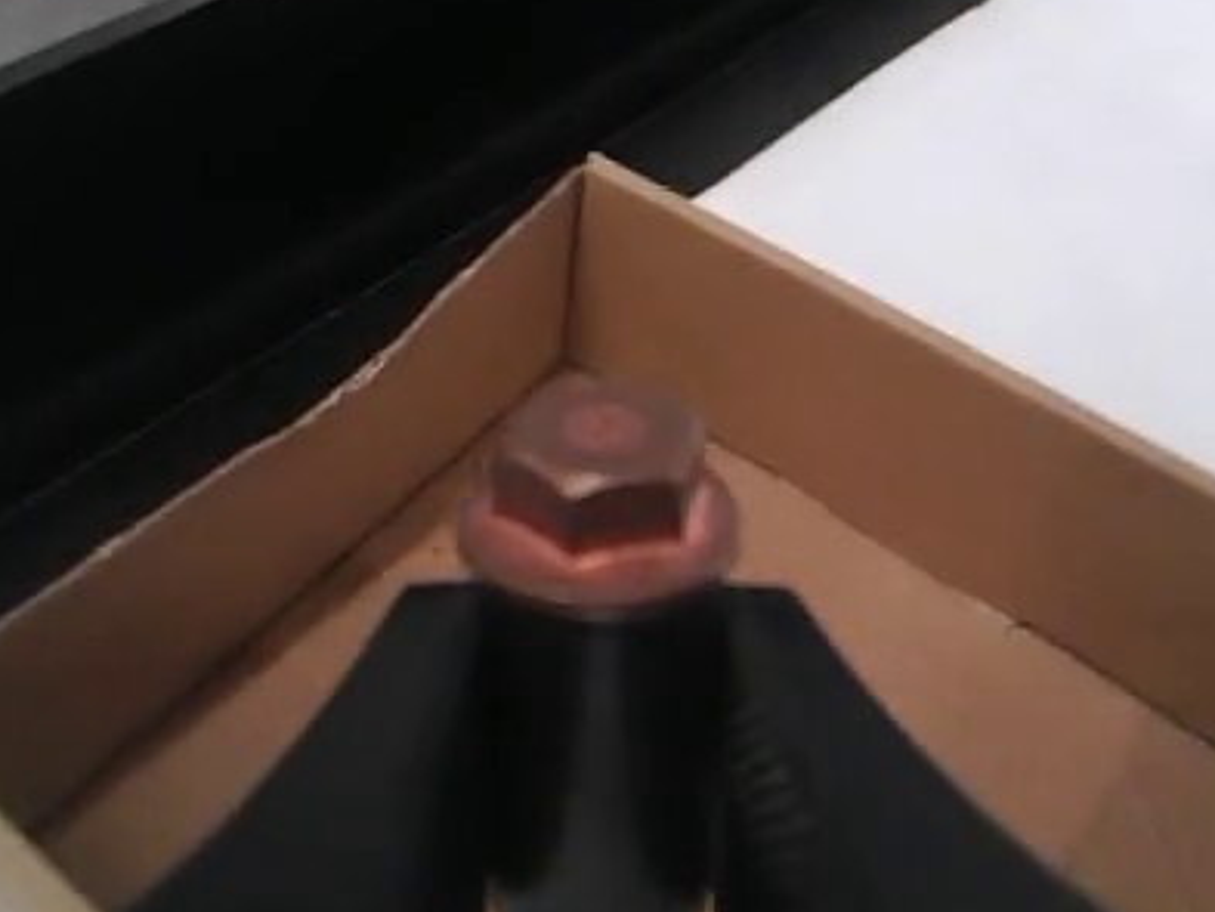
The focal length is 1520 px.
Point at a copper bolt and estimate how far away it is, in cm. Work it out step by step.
Pixel: (598, 511)
Edge pixels: (489, 475), (735, 520)
Size in the image = sqrt((735 - 489)**2 + (520 - 475)**2) = 250 px
Physical size ~ 1.8 cm
Depth = focal length * physical size / size in the image = 1520 * 1.8 / 250 = 10.9 cm
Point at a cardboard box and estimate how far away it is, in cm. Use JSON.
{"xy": [1148, 666], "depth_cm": 24.7}
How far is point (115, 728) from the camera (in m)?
0.232
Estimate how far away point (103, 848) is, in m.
0.226
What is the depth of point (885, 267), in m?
0.327
